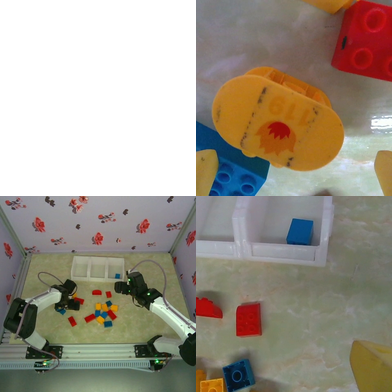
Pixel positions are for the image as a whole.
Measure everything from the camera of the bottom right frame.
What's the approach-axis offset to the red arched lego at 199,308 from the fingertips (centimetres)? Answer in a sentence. The red arched lego at 199,308 lies ahead of the gripper tips, along the gripper axis, by 17.2 centimetres.
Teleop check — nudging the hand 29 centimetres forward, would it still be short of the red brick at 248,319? No
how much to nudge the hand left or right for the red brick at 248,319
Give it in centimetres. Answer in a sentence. To be in line with the red brick at 248,319, the fingertips should slide 2.4 centimetres left.
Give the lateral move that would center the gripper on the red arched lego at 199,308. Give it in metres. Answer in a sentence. The sideways correction needed to align the end effector with the red arched lego at 199,308 is 0.096 metres left.
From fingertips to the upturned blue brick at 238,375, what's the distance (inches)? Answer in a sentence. The gap between the jaw tips and the upturned blue brick at 238,375 is about 7.6 inches.
